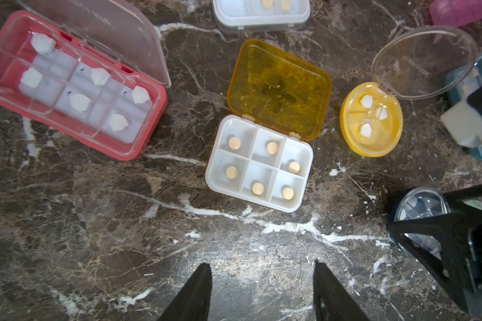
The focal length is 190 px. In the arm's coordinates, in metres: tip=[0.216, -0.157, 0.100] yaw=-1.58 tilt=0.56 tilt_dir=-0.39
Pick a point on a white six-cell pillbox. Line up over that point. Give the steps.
White six-cell pillbox: at (259, 166)
Where the gripper would land: (239, 227)
Error right in the image ≈ 0.018 m
Error up in the image ≈ 0.056 m
Image right, in the arm's axes = (cos(yaw), sin(yaw)) = (cos(-1.58), sin(-1.58)) = (-0.009, -1.000)
Image up, in the arm's axes = (-sin(yaw), cos(yaw)) = (1.000, -0.009)
Move = error right × image right + error up × image up = 0.018 × (-0.009, -1.000) + 0.056 × (1.000, -0.009) = (0.056, -0.019) m
Target = tip + move = (0.216, -0.157) + (0.056, -0.019) = (0.272, -0.176) m
Distance to move = √(0.056² + (-0.019)²) = 0.059 m
Lined up already (within 0.02 m)? 0.059 ≥ 0.02, so no
